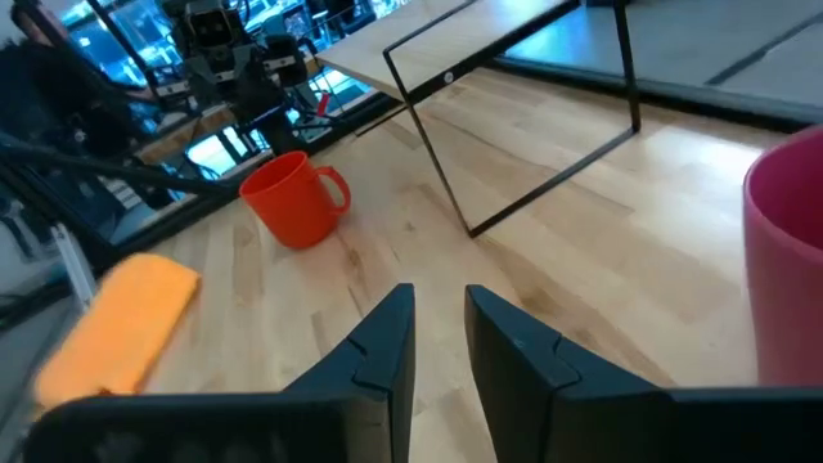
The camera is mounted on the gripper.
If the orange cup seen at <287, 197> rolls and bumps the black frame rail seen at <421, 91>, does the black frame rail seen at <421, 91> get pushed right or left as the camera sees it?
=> Right.
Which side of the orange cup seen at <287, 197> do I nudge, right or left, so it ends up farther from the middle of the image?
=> Right.
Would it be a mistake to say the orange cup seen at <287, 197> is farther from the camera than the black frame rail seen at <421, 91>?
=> No.
